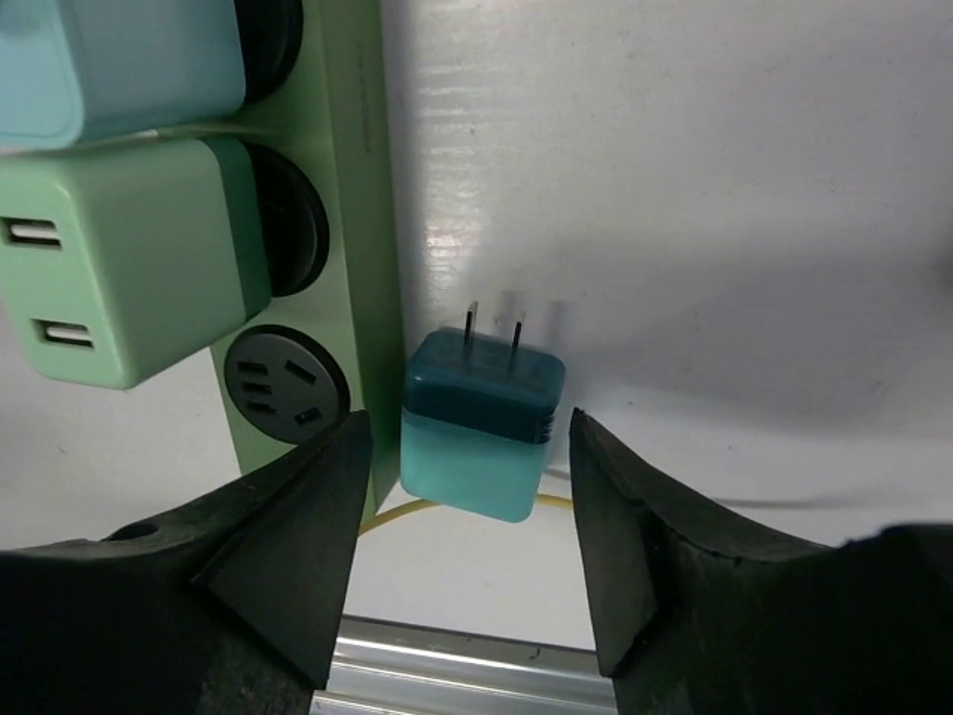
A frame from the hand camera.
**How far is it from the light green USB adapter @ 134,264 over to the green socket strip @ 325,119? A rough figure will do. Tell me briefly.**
That's roughly 5 cm.

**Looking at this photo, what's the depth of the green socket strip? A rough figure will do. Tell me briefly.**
Its depth is about 12 cm.

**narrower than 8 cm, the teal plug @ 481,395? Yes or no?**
yes

